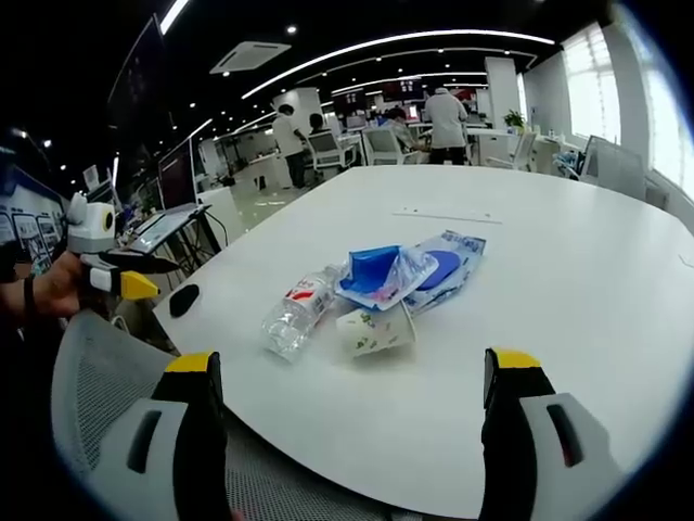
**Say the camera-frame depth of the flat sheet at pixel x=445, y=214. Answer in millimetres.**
546

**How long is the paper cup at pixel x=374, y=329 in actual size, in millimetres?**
85

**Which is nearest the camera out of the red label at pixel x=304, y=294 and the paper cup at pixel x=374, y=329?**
paper cup

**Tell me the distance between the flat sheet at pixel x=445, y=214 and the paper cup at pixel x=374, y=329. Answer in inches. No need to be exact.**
16

